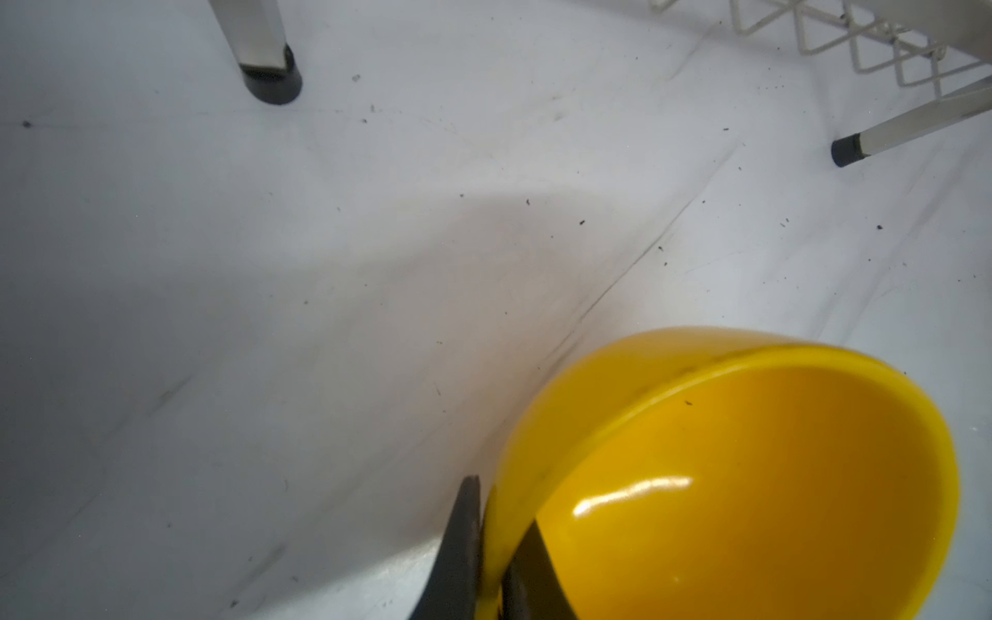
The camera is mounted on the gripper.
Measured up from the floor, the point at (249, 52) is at 17 millimeters.
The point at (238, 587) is 0 millimeters above the floor.
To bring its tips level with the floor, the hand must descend 29 millimeters.
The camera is 122 millimeters above the floor.
